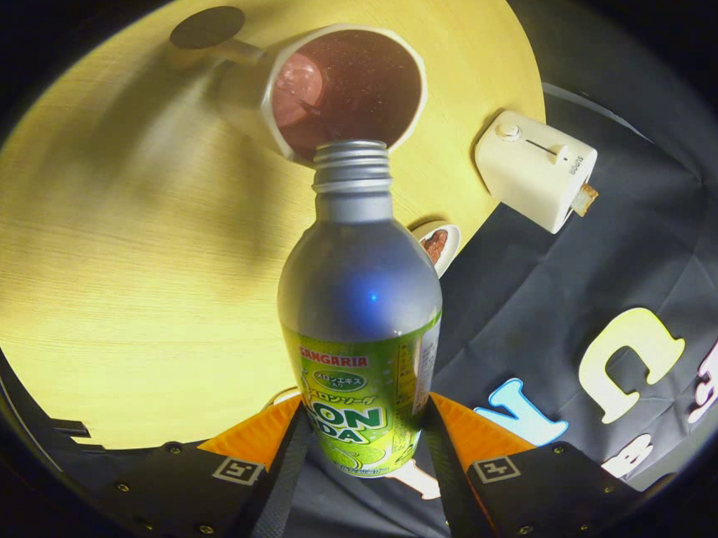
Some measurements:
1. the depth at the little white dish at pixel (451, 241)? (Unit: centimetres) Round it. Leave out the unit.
53
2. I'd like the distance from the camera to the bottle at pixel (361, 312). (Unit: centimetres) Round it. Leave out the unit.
8
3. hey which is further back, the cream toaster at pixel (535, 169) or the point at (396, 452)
cream toaster at pixel (535, 169)
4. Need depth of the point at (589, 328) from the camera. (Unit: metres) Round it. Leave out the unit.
0.49
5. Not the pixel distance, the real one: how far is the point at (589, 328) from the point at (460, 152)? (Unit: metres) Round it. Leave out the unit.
0.56
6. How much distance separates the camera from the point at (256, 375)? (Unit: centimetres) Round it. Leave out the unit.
45
